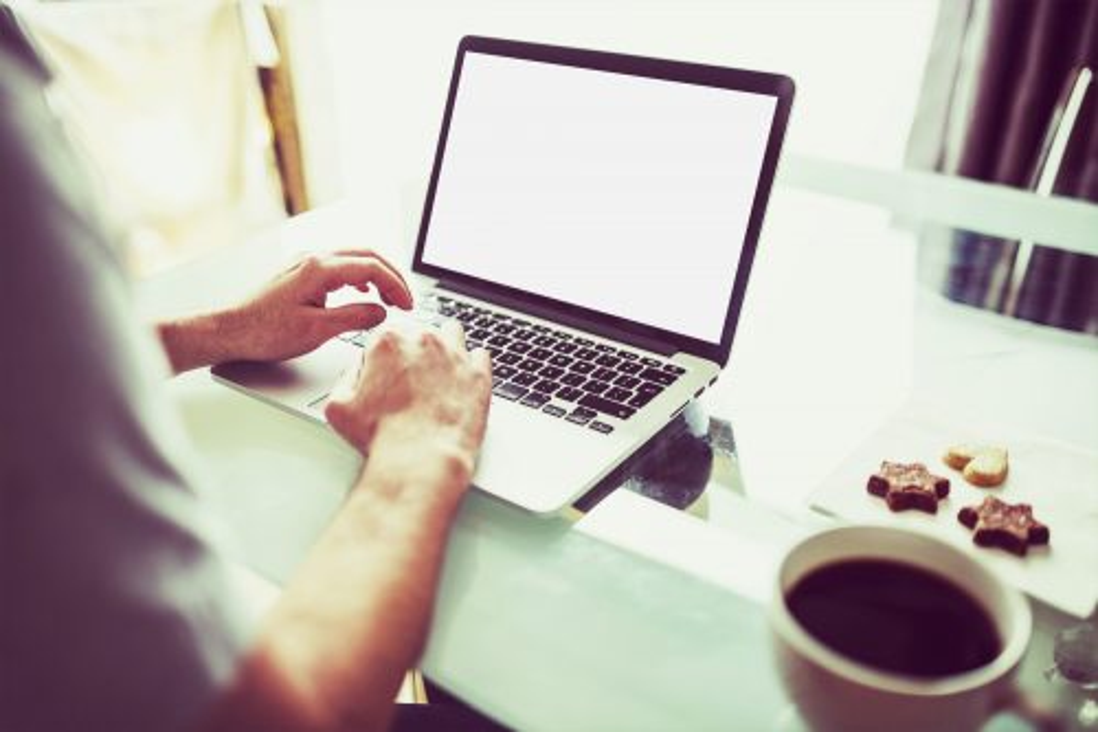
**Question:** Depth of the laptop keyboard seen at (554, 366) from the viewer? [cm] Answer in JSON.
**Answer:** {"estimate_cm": 89.4}

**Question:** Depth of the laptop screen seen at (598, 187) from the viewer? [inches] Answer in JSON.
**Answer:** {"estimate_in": 37.8}

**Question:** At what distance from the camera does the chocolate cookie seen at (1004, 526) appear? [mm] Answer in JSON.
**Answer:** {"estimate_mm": 718}

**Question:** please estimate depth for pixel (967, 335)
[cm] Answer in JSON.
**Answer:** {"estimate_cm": 98.0}

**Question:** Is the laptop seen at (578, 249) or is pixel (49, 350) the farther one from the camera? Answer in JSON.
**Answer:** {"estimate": "laptop seen at (578, 249)"}

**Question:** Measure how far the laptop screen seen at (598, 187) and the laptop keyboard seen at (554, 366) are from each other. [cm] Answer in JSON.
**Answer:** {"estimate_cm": 15.0}

